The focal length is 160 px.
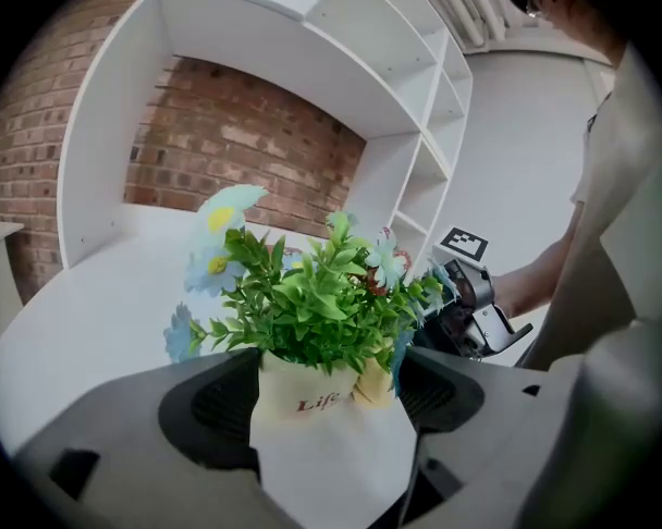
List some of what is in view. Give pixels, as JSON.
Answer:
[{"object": "flower pot", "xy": [301, 390]}]

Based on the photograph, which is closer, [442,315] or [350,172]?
[442,315]

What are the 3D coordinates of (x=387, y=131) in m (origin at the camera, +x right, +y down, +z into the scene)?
(0.184, -0.442, 0.443)

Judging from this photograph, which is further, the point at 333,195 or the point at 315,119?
the point at 333,195

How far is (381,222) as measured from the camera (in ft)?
1.551

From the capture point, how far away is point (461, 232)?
0.184 meters

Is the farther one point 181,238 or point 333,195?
point 333,195

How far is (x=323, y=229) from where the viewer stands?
71.3 centimetres

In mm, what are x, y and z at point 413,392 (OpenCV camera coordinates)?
(39, 61, 61)

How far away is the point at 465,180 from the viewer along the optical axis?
28.60 inches

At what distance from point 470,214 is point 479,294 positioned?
89.6cm

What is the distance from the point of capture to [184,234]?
1.182 feet

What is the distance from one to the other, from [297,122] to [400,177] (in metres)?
0.399

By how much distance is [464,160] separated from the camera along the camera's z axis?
0.718 m

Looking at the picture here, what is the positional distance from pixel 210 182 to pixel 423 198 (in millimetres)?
797

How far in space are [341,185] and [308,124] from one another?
27.4 cm

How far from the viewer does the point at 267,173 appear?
1.631ft

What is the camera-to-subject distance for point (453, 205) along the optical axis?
2.585 feet
